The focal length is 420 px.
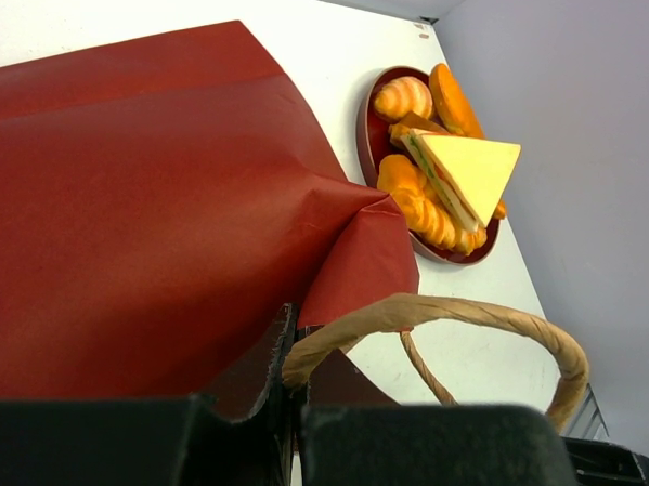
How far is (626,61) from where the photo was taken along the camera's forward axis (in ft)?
2.027

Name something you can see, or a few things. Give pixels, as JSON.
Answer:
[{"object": "brown handle", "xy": [452, 313]}]

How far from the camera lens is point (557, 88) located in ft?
2.262

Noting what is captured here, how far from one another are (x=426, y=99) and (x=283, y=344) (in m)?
0.530

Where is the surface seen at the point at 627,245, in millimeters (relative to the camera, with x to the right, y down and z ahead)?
(489, 4, 667)

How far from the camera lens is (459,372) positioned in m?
0.545

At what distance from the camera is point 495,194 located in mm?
511

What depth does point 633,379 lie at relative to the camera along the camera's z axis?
0.704 m

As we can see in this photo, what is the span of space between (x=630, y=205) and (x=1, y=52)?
0.802m

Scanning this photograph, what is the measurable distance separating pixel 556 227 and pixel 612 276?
0.118 metres

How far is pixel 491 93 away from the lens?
2.518 feet

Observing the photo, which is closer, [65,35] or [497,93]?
[65,35]

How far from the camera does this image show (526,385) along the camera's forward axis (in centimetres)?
63.8

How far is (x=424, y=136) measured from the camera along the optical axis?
0.464m

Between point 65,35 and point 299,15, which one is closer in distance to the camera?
point 65,35

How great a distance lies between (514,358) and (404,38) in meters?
0.537

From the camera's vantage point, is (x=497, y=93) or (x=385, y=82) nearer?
(x=385, y=82)

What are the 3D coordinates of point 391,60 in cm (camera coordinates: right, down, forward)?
(10.3, -28.0, 64.1)
